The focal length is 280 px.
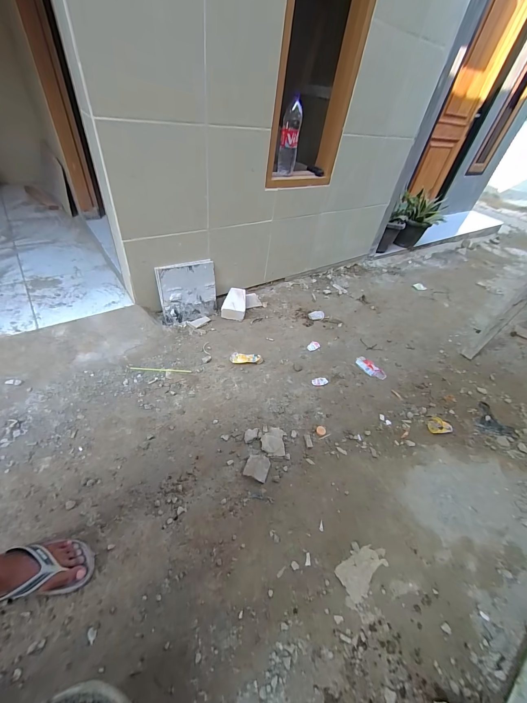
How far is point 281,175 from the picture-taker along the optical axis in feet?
4.377

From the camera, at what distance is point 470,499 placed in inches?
36.17

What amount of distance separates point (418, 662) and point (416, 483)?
443 millimetres

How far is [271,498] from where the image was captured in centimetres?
88.5

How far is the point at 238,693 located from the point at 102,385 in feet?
3.205

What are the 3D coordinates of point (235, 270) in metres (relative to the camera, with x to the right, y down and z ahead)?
(-0.154, -0.446, 1.528)

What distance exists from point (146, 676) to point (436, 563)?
76.4cm

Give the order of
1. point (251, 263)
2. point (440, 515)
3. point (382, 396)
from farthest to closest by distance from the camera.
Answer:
point (251, 263)
point (382, 396)
point (440, 515)

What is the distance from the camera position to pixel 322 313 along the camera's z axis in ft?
5.419

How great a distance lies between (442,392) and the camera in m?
1.314

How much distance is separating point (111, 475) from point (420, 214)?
2.481 m

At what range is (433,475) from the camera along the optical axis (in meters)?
0.976

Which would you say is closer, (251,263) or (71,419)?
(71,419)

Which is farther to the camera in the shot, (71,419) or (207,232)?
(207,232)

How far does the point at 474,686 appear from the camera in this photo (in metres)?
0.612

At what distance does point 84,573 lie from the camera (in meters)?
0.696

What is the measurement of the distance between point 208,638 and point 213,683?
7.0 centimetres

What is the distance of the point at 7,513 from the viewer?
30.16 inches

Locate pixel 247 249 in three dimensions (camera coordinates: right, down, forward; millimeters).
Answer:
(-88, -543, 1479)

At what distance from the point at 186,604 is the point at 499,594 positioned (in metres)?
0.815

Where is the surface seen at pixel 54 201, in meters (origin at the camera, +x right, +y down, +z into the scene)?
(-1.460, -1.051, 1.933)

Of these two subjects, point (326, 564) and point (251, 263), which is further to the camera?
point (251, 263)

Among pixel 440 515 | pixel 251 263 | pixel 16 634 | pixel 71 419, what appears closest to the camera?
pixel 16 634
